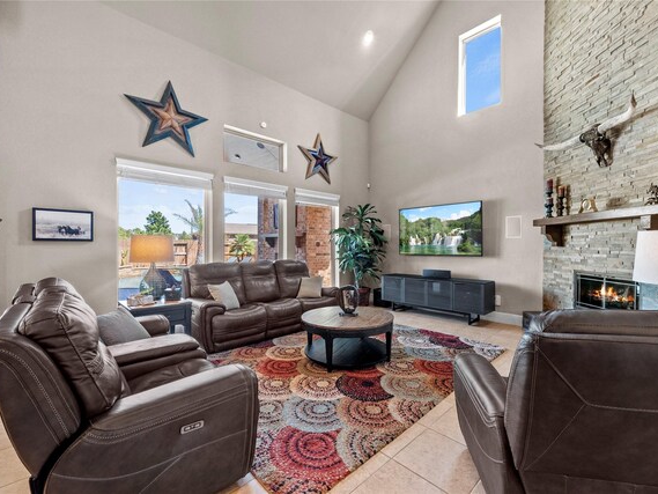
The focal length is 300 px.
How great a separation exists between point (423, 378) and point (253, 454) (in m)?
1.66

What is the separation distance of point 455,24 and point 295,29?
9.11 feet

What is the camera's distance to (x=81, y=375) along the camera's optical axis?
113 cm

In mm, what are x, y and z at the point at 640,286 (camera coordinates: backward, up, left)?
(-2722, -366, -2901)

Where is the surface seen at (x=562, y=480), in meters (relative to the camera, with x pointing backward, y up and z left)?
(-0.99, -0.78, -0.79)

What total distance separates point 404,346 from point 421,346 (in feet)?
0.67

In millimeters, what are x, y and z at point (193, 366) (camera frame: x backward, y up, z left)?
(-1947, -750, 847)

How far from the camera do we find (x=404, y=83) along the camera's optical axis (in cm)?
583

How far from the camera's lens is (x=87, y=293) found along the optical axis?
343 cm

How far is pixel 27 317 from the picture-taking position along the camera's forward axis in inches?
43.5

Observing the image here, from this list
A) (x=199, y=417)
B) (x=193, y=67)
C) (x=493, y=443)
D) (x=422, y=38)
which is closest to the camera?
(x=493, y=443)

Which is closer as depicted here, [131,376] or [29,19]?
[131,376]

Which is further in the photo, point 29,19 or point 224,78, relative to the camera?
point 224,78

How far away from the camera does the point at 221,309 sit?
11.0 feet

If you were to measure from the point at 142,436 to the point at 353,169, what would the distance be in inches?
226

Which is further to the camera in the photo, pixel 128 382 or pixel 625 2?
pixel 625 2

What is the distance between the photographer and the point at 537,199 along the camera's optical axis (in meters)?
4.20

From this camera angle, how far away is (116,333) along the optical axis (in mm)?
2111

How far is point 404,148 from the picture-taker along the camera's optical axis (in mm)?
5873

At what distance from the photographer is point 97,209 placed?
138 inches

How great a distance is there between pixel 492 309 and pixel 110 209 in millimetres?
5157

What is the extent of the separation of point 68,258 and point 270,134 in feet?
10.3

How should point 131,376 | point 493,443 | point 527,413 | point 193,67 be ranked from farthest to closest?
point 193,67
point 131,376
point 493,443
point 527,413
